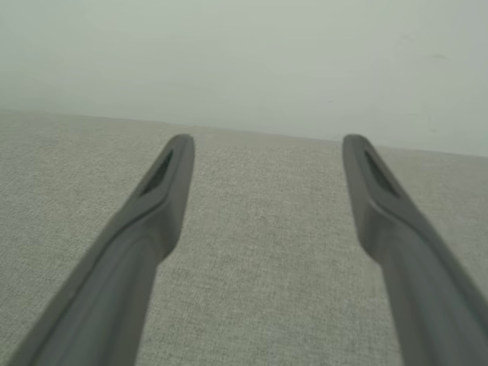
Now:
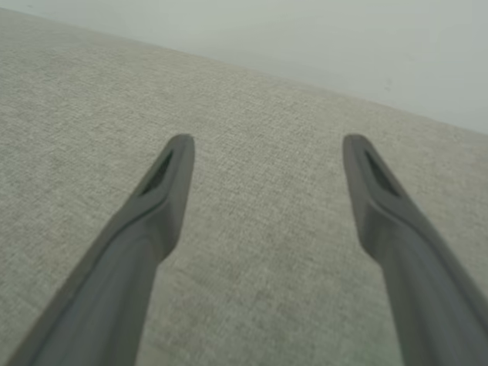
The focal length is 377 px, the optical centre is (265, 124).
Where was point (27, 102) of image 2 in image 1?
[44, 166]
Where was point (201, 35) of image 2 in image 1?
[132, 102]
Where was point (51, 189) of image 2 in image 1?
[85, 201]
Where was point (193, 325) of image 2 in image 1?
hidden
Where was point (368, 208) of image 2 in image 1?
on the gripper
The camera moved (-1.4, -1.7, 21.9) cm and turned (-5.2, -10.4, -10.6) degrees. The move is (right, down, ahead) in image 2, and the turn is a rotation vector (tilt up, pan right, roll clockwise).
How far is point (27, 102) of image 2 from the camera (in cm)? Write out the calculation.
In image 1: (44, 166)
Lens distortion: small
With the camera's turn undone = (44, 166) rotated by (5.2, 10.4, 10.6) degrees = (127, 98)
Parallax in x = 127 - 27 = 100 px
Pixels from centre = 127 - 265 = -138 px
Depth = (focal length × move right - pixels from centre × move ahead) / parallax = (377 × (-1.4) - (-138) × 21.9) / 100 = (-527.8 - (-3022.2)) / 100 = 2494.4 / 100 = 24.9 cm
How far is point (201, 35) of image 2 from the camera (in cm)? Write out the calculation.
In image 1: (132, 102)
Lens distortion: small
With the camera's turn undone = (132, 102) rotated by (5.2, 10.4, 10.6) degrees = (213, 52)
Parallax in y = 52 - 35 = 17 px
Pixels from centre = 52 - 124 = -72 px
Depth = (focal length × move down - pixels from centre × move ahead) / parallax = (377 × (-1.7) - (-72) × 21.9) / 17 = (-640.9 - (-1576.8)) / 17 = 935.9 / 17 = 55.1 cm
